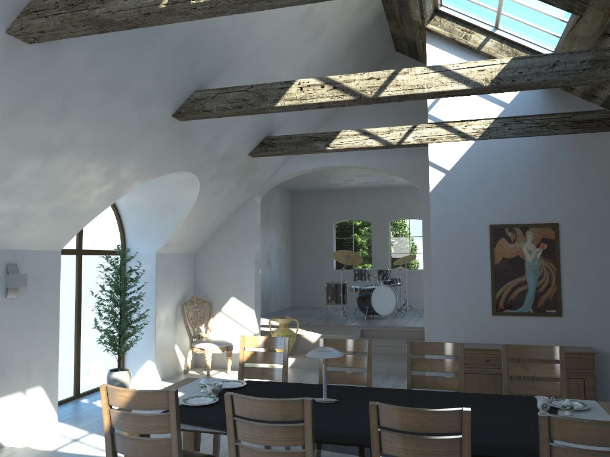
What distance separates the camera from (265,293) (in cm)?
1163

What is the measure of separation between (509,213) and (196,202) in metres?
3.94

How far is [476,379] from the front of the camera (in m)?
5.77

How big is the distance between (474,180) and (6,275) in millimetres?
5053

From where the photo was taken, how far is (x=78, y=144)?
4.52m

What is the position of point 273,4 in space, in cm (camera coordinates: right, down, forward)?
(-18, -124, 291)

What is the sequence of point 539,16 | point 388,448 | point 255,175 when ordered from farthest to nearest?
1. point 255,175
2. point 539,16
3. point 388,448

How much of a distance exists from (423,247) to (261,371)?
12.1 ft

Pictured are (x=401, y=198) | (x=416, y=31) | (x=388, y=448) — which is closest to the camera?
(x=388, y=448)

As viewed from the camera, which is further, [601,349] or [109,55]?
[601,349]

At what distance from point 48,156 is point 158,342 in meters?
3.75

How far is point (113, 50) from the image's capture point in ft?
13.0

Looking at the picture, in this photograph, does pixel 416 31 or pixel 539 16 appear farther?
pixel 416 31

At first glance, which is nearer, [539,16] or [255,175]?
[539,16]

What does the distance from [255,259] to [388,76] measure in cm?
442

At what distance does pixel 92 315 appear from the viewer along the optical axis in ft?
22.6

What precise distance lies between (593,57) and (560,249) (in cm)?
245

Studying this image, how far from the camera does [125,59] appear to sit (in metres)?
4.13

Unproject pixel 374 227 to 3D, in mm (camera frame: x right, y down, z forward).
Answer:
(1718, -22, 12965)

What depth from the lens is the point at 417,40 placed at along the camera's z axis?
6.97 m

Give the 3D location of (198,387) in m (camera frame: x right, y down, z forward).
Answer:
(-0.80, 1.19, 3.96)

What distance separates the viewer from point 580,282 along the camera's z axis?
5850mm

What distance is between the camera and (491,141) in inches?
244
